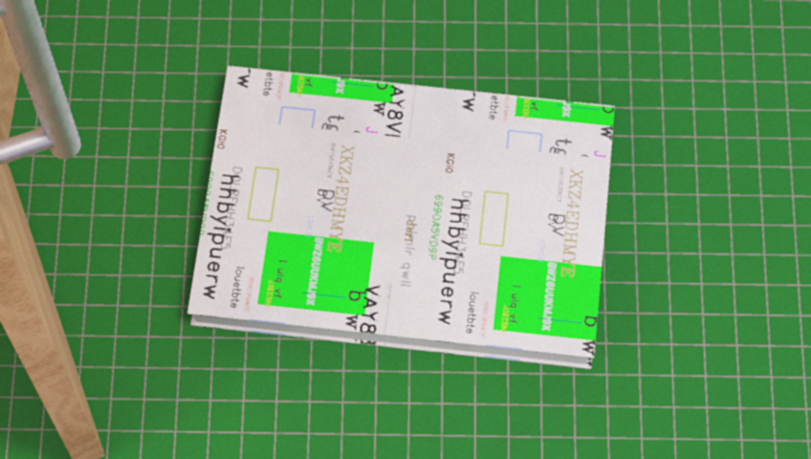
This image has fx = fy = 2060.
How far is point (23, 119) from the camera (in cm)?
102.4
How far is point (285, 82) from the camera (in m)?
1.014
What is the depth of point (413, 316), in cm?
96.8
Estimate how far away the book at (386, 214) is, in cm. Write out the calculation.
True size ~ 19.0 cm
Edge pixels: (207, 195), (602, 237)
Size in the image = sqrt((602 - 207)**2 + (237 - 195)**2) = 397 px
Depth = focal length * true size / size in the image = 2060 * 19.0 / 397 = 98.6 cm
